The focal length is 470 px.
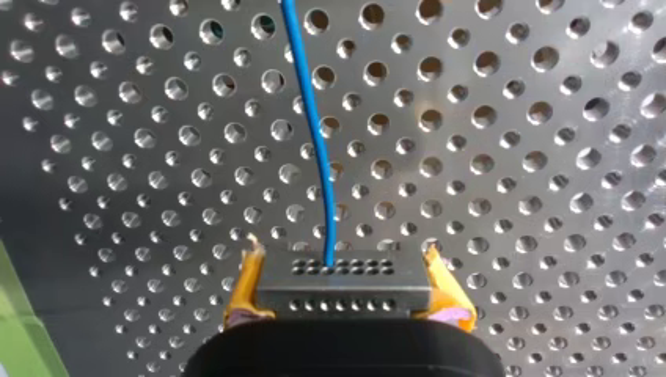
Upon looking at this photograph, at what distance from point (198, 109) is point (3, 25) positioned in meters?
0.08

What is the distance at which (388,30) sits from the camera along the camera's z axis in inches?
6.73

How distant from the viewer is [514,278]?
0.721 feet

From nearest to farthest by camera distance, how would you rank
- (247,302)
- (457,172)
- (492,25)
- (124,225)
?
(247,302) → (492,25) → (457,172) → (124,225)

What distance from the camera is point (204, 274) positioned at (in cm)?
23.8

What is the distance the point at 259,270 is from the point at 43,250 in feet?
0.57

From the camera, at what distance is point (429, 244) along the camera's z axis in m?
0.22

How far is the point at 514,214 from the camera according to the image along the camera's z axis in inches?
7.96

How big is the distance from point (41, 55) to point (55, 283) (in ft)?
0.41

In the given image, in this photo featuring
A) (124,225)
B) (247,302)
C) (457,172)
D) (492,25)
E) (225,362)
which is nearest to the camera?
(225,362)

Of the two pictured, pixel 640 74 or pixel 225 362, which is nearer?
pixel 225 362

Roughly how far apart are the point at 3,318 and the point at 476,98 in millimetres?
281

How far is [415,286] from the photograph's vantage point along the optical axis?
110 mm

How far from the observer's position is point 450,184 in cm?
20.1

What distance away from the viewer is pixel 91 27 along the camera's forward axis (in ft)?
0.60

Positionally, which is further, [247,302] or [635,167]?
[635,167]

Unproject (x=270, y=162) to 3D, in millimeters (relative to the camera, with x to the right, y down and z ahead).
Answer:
(-27, -17, 203)

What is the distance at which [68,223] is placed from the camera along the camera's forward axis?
9.10 inches

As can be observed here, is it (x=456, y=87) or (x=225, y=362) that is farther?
(x=456, y=87)

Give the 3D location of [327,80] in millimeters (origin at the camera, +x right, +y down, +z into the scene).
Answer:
(-3, -48, 187)

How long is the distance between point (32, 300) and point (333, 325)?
247 millimetres

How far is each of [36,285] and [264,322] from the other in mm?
227

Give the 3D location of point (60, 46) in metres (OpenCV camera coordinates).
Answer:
(-0.108, -0.061, 0.187)
